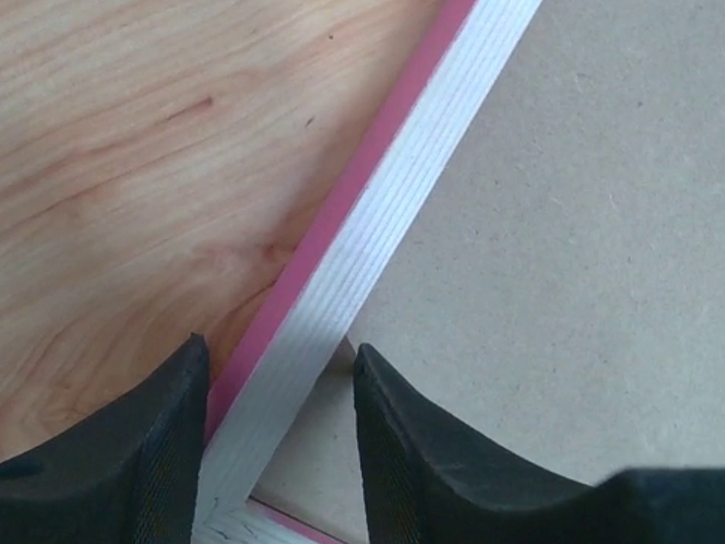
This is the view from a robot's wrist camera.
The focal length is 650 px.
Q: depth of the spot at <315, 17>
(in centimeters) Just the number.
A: 15.2
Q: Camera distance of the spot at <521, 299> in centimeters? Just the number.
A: 17.6
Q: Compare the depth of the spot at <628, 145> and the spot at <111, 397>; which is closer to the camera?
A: spot at <111, 397>
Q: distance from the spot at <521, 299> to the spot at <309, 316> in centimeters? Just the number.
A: 6.1
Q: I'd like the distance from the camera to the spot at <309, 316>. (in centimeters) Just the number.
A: 14.7
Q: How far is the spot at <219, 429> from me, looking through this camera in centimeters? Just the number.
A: 14.2
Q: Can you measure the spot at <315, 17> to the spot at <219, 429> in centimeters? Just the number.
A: 9.8
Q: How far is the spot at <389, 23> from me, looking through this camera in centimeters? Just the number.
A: 15.9
